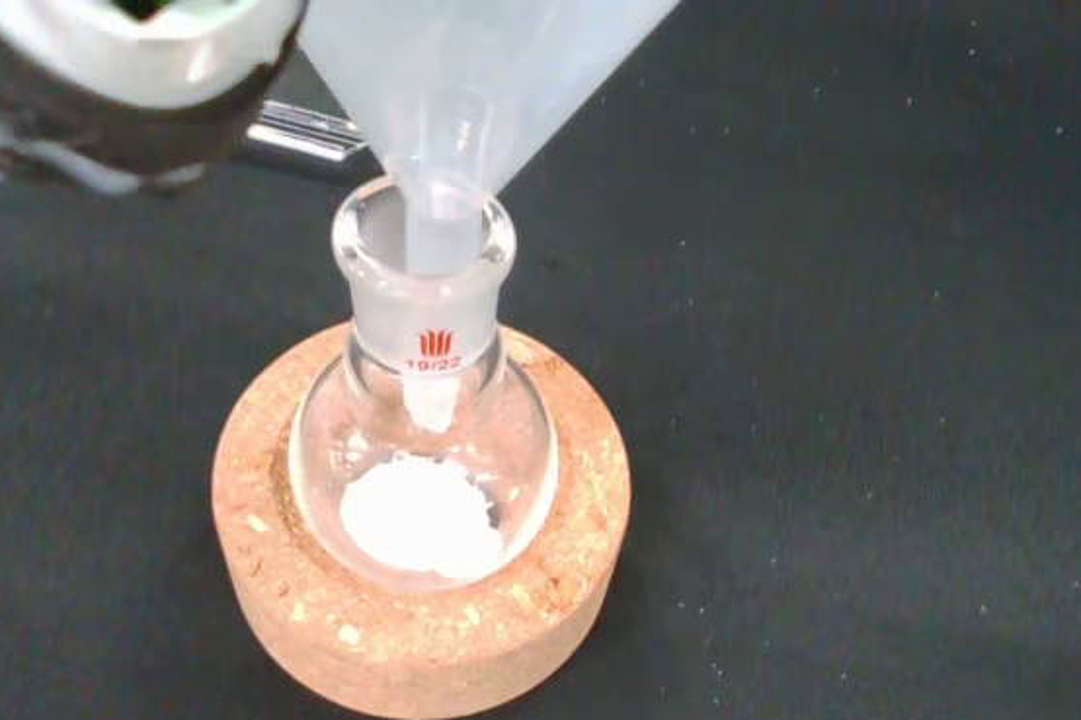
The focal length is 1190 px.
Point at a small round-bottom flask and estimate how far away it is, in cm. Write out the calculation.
Pixel: (422, 438)
Edges: (324, 372), (546, 413)
Span in pixels = √((546 - 324)² + (413 - 372)²) = 226 px
True span ≈ 4.1 cm
Depth = focal length · true span / span in pixels = 1190 · 4.1 / 226 = 21.6 cm
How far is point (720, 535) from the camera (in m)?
0.263
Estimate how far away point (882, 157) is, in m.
0.335
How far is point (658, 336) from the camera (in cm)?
29.1
